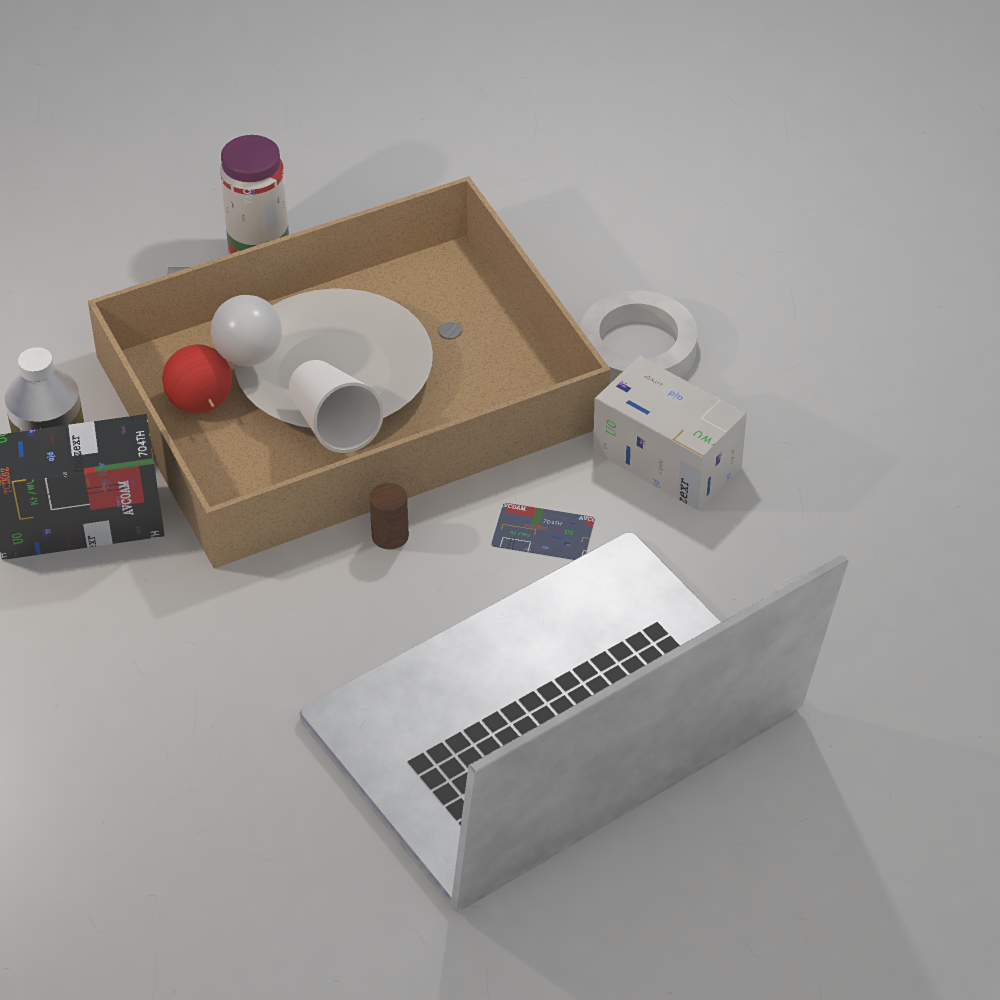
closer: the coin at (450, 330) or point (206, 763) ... Point (206, 763)
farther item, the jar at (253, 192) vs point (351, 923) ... The jar at (253, 192)
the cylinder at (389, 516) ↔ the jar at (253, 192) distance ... 0.39 m
